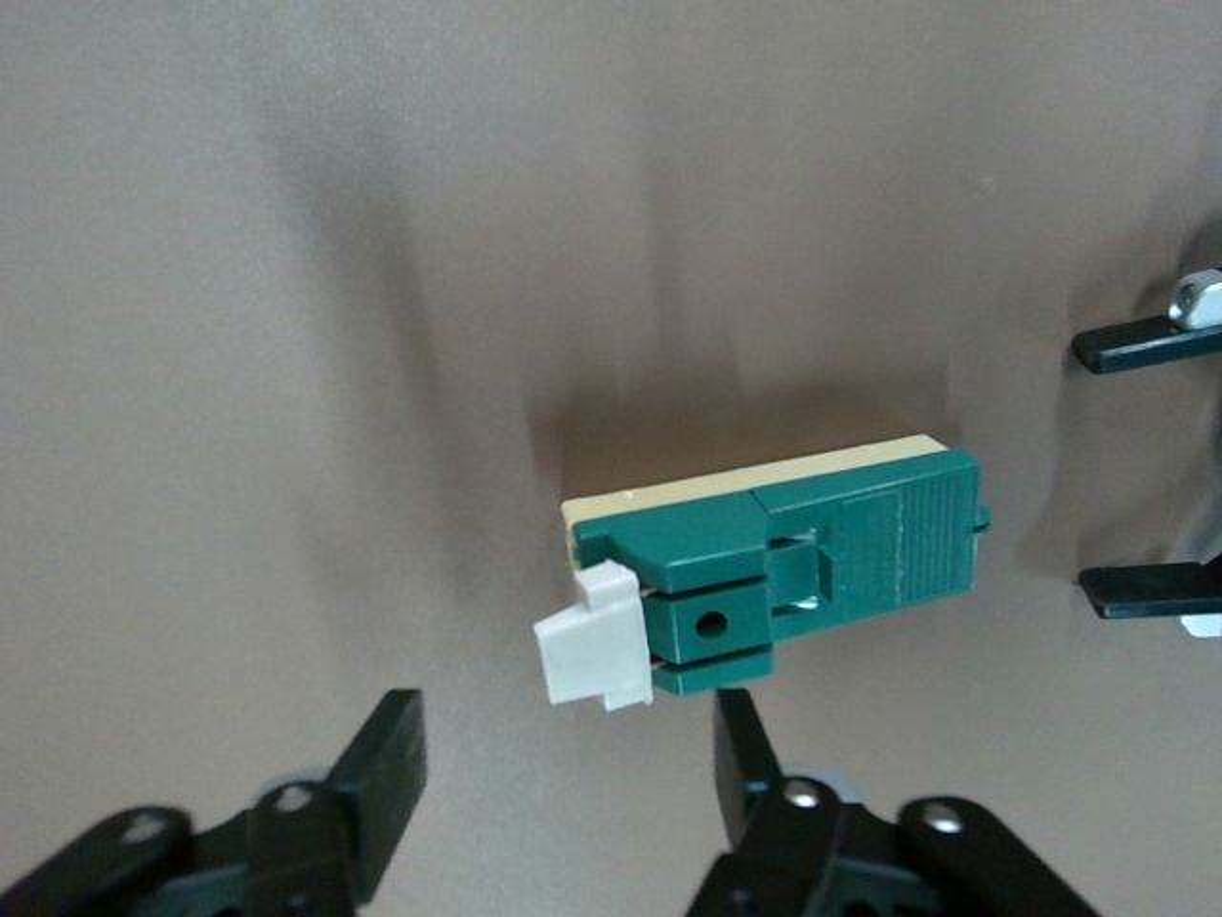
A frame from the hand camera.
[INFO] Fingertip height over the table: 6.9 centimetres
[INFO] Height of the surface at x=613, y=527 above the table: 2.3 centimetres
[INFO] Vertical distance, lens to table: 20.3 centimetres
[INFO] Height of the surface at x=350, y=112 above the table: 0.0 centimetres
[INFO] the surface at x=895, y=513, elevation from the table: 2.9 centimetres
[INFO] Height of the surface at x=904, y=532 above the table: 2.9 centimetres
